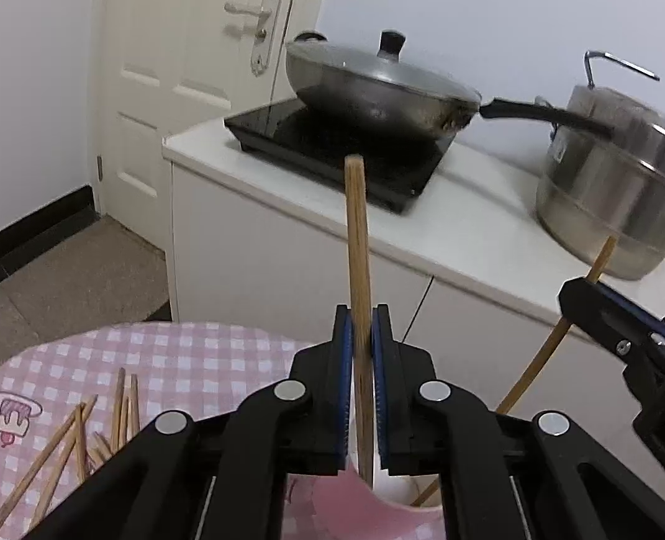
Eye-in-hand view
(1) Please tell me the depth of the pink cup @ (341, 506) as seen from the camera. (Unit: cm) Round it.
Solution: 19
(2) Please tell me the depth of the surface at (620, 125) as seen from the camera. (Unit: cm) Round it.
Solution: 36
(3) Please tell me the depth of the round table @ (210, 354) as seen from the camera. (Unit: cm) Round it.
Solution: 32
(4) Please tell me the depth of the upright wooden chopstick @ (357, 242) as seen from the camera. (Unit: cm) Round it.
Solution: 12
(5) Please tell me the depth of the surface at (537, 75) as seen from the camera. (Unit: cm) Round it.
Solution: 62
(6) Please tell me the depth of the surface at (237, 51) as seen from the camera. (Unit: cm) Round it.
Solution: 86
